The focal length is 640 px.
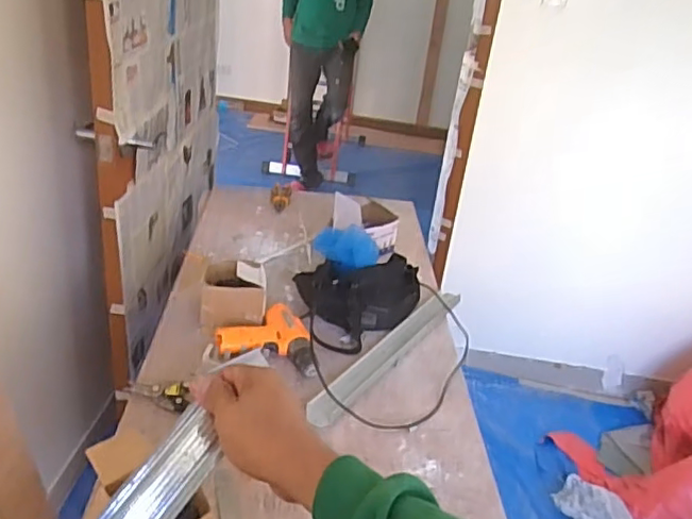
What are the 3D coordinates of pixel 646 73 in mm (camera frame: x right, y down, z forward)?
(840, -518, 1785)

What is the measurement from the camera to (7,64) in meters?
1.149

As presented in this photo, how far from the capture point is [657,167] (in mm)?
1903

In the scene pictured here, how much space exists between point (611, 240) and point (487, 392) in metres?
0.644

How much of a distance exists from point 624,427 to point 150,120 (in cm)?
170.3

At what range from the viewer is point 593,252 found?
2119 millimetres

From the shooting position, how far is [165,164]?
5.061 ft

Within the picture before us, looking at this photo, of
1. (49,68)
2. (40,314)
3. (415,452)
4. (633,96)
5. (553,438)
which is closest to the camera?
(415,452)

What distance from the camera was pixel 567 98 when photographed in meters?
1.919

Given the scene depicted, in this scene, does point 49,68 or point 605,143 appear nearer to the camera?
point 49,68

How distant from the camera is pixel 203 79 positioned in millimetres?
1723

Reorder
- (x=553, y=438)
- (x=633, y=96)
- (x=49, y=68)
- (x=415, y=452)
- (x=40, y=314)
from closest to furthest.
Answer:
(x=415, y=452)
(x=49, y=68)
(x=40, y=314)
(x=633, y=96)
(x=553, y=438)

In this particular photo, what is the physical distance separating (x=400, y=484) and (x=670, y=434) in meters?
1.822

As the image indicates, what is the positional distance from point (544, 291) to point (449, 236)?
0.443 metres

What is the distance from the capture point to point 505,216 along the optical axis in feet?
7.122

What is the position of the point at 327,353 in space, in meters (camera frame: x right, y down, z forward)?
(-0.034, 0.179, 1.215)

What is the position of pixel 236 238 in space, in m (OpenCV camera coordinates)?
(-0.266, -0.050, 1.551)

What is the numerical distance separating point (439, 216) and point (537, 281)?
465 mm

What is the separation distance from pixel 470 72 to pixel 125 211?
1030 mm

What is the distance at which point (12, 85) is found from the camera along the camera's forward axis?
1.169 metres

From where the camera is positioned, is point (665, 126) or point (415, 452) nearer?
point (415, 452)

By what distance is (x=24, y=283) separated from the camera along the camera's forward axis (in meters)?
1.325
